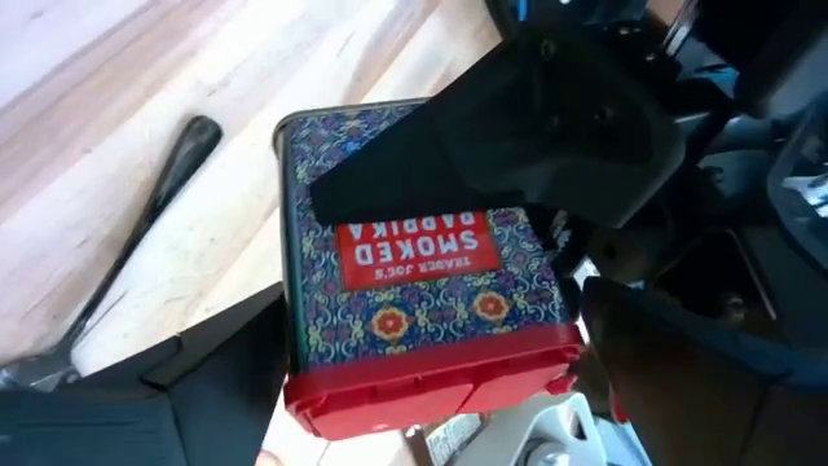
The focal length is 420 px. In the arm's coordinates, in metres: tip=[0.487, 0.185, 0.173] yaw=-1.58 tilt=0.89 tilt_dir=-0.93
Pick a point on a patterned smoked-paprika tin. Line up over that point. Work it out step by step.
Patterned smoked-paprika tin: pixel (435, 332)
Where the gripper would land: (452, 301)
Offset right in the image ~ -0.018 m
Offset up in the image ~ -0.006 m
Image right, in the arm's axes = (cos(yaw), sin(yaw)) = (cos(-1.58), sin(-1.58)) = (-0.009, -1.000)
Image up, in the arm's axes = (-sin(yaw), cos(yaw)) = (1.000, -0.009)
Move = offset right * image right + offset up * image up = -0.018 * (-0.009, -1.000) + (-0.006) * (1.000, -0.009) = (-0.006, 0.018) m
Goal = tip + move = (0.487, 0.185) + (-0.006, 0.018) = (0.481, 0.203) m
Length of the move = sqrt((-0.006)**2 + 0.018**2) = 0.019 m
Lined up already (within 0.02 m)? 0.019 < 0.02, so yes
